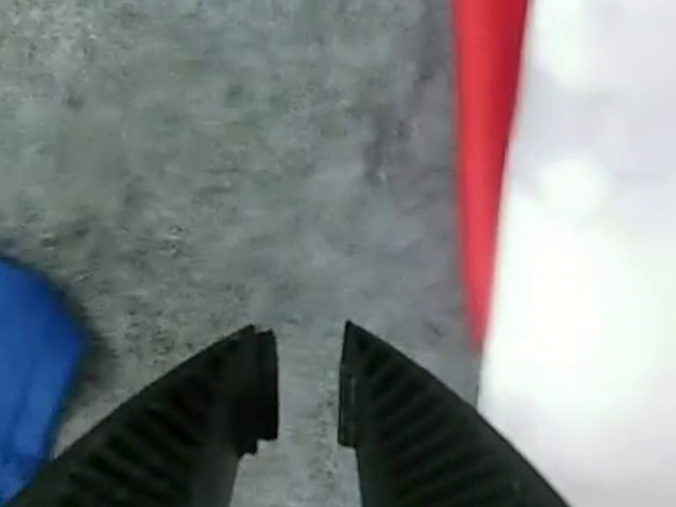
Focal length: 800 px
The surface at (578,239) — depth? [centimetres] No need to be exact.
19 cm from the camera.

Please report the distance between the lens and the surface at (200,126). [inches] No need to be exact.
It's roughly 9 in from the lens.

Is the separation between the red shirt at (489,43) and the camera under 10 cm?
No.

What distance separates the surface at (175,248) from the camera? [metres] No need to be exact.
0.24 m, roughly.

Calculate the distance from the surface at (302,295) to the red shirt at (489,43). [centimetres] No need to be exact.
~9 cm

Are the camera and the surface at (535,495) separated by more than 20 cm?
No.

